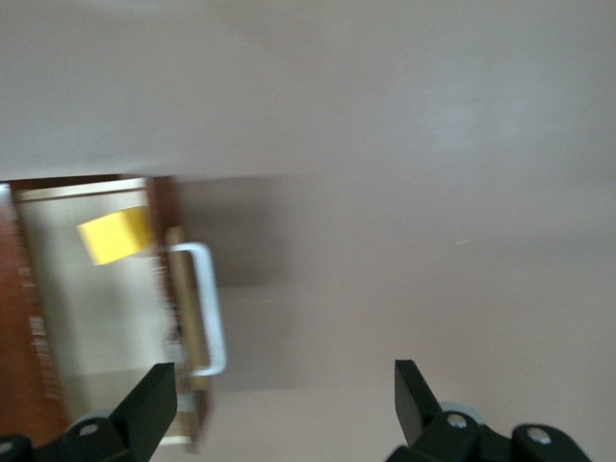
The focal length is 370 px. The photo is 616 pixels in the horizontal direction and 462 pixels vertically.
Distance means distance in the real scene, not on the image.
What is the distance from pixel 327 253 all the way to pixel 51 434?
40.2 centimetres

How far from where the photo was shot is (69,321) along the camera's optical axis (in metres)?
0.450

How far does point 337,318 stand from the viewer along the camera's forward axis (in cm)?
59.5

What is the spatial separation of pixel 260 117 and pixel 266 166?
0.069 meters

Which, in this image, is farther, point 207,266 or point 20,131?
point 20,131

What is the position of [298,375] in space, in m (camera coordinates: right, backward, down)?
(-0.019, -0.618, 0.238)

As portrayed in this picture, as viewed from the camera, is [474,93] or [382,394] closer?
[474,93]

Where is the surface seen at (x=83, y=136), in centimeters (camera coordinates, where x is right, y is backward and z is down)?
(-34.1, -55.4, -14.5)

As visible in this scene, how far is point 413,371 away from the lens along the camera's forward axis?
136 mm

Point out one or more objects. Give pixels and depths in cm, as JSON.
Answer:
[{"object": "handle", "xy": [207, 307], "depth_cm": 46.1}]

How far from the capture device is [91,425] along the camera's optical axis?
0.341 feet

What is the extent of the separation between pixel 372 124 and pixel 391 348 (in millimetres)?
352

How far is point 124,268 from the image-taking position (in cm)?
45.9

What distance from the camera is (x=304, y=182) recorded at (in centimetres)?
55.5

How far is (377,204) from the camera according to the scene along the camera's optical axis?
0.556 metres

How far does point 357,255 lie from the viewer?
573 mm

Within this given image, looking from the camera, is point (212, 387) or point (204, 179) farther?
point (212, 387)

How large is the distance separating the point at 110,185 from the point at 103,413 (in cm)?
29.3
